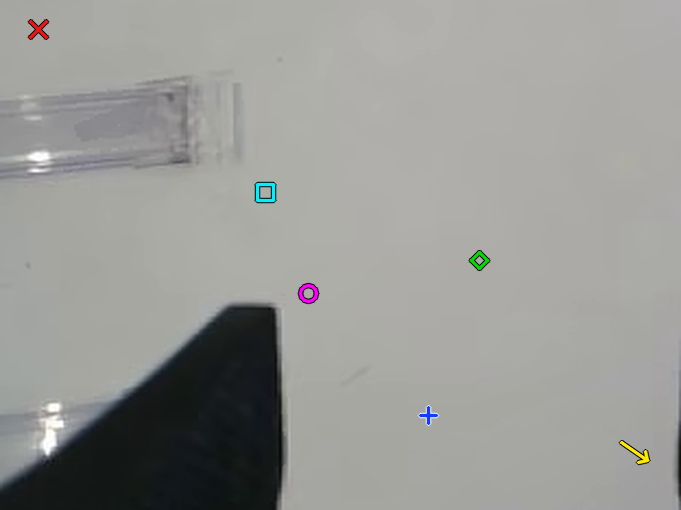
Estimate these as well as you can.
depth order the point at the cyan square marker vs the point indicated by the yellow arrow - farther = point at the cyan square marker
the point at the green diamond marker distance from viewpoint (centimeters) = 36.6
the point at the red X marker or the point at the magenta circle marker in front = point at the magenta circle marker
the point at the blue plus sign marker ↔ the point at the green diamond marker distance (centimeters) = 5.9
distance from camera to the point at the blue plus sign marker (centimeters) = 33.7
